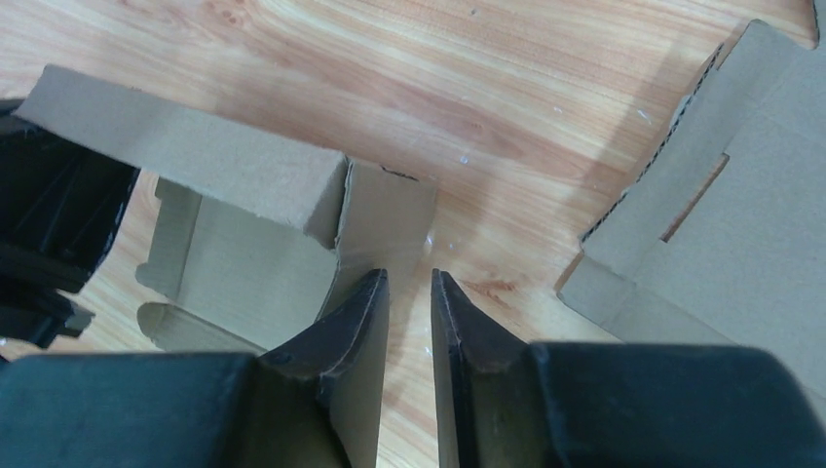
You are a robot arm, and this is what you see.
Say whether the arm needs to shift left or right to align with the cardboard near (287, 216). left
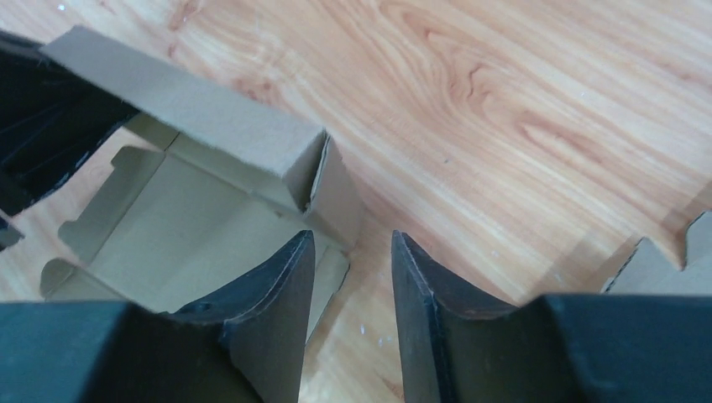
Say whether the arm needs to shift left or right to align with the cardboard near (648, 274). right
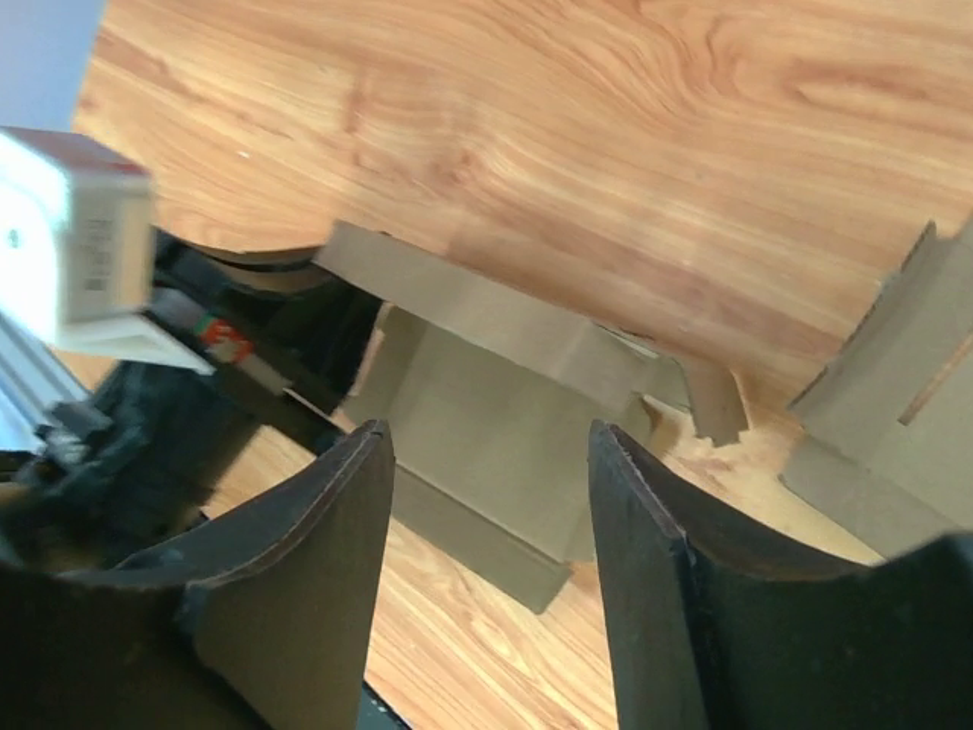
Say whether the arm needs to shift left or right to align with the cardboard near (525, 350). right
